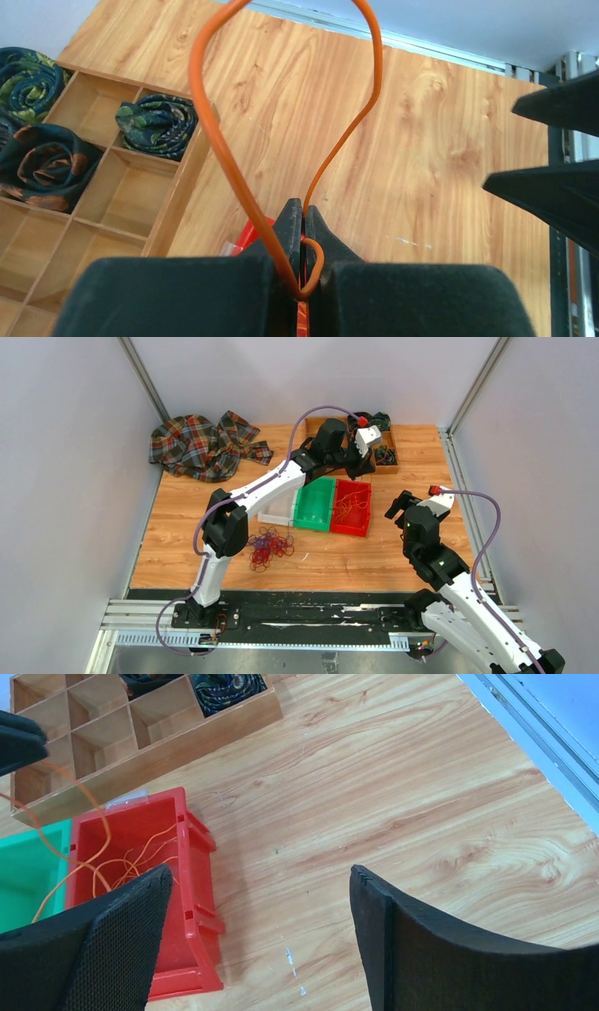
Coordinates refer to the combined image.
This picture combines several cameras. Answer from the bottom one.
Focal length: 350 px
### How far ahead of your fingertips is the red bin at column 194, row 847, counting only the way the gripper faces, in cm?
The approach depth from the fingertips to the red bin at column 194, row 847 is about 11.7 centimetres.

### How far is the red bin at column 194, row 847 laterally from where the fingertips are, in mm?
The lateral offset of the red bin at column 194, row 847 from the gripper fingertips is 71 millimetres to the left.

